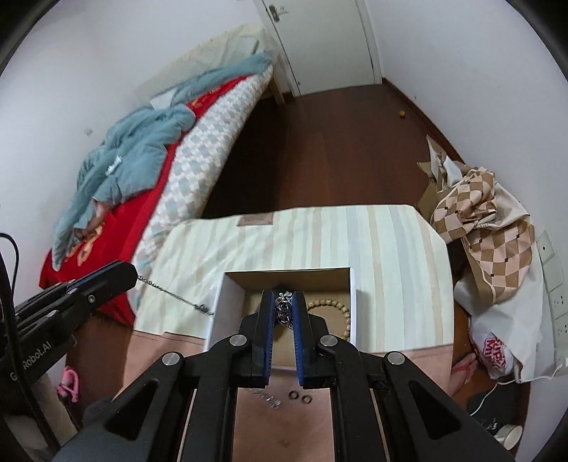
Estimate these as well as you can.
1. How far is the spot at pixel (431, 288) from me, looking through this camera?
Around 9.9 inches.
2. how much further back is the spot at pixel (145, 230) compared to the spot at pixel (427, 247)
Around 8.8 inches.
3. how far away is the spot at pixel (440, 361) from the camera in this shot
Around 7.8 inches.
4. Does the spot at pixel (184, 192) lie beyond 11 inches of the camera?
Yes.
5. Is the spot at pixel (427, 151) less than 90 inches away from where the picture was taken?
Yes.
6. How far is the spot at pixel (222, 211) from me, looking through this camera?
Around 46.6 inches.
